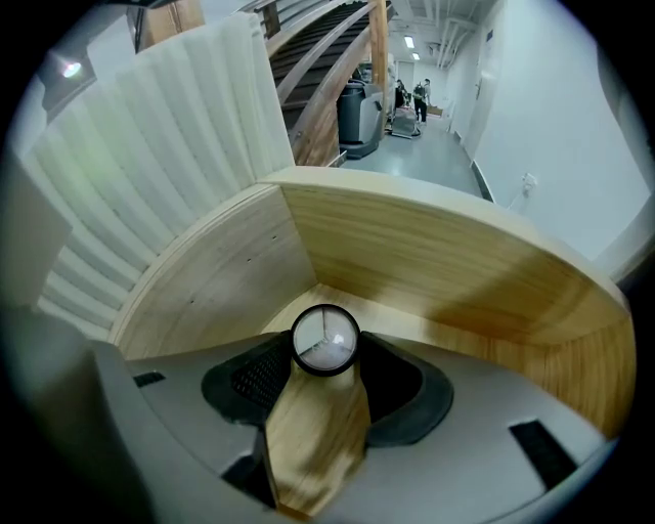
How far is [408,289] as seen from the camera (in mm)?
88

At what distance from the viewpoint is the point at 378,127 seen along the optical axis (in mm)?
1318

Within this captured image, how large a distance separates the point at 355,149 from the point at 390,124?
127.1 centimetres

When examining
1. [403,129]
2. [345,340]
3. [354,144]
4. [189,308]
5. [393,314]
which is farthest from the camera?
[403,129]

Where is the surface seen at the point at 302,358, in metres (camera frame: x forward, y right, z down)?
(0.093, -0.017, 0.066)

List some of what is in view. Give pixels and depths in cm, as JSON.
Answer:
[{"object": "makeup", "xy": [325, 337], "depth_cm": 9.8}, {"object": "drawer", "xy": [439, 275], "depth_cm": 6.6}]

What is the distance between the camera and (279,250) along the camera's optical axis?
86 mm

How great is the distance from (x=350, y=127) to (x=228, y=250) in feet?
5.33

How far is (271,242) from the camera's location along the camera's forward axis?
3.10 inches

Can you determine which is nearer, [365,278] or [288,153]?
[288,153]

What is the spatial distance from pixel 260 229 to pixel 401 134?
2.74m

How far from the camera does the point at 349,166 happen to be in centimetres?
127.7

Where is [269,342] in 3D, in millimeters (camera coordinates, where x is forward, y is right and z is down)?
(76, -32, 45)

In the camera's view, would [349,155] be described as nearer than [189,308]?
No

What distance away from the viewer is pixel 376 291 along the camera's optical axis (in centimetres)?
10.9

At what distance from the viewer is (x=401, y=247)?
6.3 centimetres

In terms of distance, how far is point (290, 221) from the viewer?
7.8 centimetres

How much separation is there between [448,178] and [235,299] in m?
1.81
